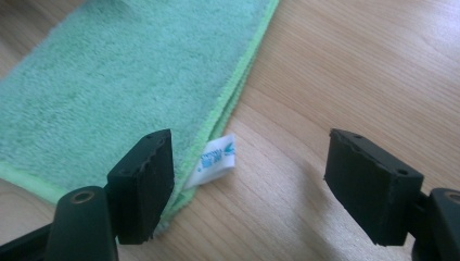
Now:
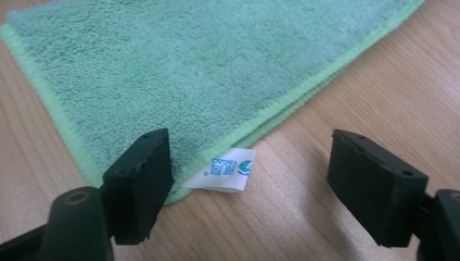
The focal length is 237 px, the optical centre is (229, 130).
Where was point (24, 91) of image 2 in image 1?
out of view
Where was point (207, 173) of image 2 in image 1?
moved
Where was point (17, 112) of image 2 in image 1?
out of view
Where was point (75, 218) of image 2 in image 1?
on the gripper
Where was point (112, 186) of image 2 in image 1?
on the gripper
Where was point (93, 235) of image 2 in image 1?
on the gripper
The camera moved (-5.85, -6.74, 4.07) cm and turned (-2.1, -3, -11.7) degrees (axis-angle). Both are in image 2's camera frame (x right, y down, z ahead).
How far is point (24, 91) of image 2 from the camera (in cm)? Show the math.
Same point in image 1: out of view, so can't triangulate
Estimated depth ≈ 12.7 cm
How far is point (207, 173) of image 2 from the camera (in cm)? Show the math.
Same point in image 1: it moved, so can't triangulate
Estimated depth ≈ 10.8 cm
